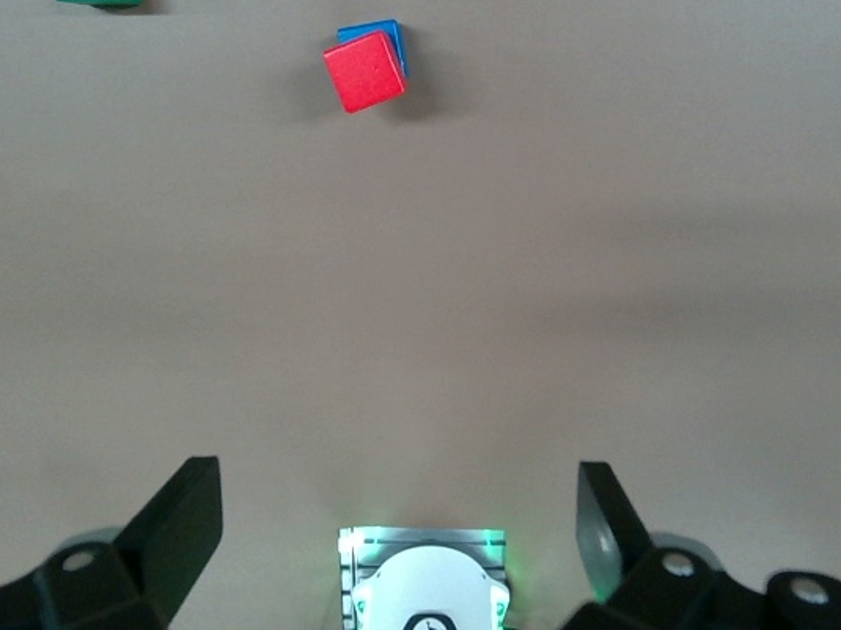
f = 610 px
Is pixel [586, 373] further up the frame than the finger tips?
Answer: Yep.
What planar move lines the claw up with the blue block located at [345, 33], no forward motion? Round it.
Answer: Jog 7 centimetres to the left and 20 centimetres up.
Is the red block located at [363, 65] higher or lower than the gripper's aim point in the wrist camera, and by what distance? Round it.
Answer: Estimate: 17 centimetres up.
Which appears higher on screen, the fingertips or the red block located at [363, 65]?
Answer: The red block located at [363, 65] is higher in the picture.
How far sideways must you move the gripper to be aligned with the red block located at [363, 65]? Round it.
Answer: From here, 5 centimetres to the left.
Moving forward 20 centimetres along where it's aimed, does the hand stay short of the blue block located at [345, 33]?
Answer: yep
